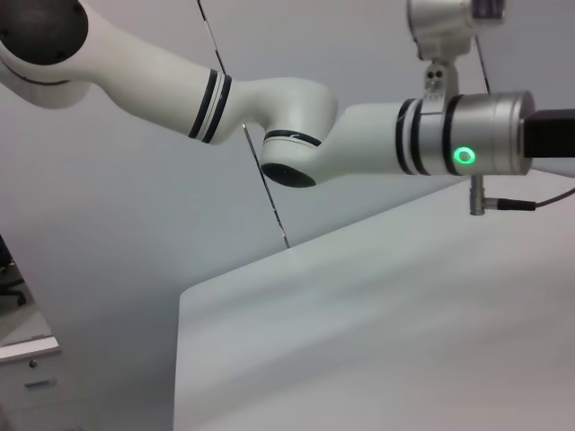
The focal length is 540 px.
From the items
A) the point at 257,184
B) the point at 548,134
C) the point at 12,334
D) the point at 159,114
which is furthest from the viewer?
the point at 12,334

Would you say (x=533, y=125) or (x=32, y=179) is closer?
(x=533, y=125)

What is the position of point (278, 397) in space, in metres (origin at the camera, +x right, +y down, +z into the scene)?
(-0.014, 0.167, 0.505)

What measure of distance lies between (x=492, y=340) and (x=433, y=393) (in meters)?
0.082

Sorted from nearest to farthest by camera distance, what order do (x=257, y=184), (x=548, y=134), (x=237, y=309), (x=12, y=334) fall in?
(x=548, y=134) → (x=237, y=309) → (x=257, y=184) → (x=12, y=334)

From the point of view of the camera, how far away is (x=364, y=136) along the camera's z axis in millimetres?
442

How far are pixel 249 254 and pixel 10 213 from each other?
1.185 feet

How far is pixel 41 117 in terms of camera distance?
0.786 metres

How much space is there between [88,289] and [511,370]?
651mm

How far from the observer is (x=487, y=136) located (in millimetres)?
401

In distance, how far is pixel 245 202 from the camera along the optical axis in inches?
34.29

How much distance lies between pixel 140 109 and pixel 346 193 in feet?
1.514

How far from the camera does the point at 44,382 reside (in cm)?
151.8

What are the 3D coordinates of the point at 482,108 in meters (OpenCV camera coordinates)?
(0.140, -0.081, 0.406)

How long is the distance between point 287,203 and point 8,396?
114.6 cm

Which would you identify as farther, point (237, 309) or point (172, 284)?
point (172, 284)

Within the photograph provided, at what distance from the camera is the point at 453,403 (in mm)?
420

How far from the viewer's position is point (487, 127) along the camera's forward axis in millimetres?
400

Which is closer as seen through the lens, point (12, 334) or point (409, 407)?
point (409, 407)

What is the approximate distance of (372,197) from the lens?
0.906 metres

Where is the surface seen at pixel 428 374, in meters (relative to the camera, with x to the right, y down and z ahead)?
(0.114, 0.134, 0.464)

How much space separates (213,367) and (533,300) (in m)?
0.336

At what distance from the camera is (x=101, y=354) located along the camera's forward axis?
2.928 feet
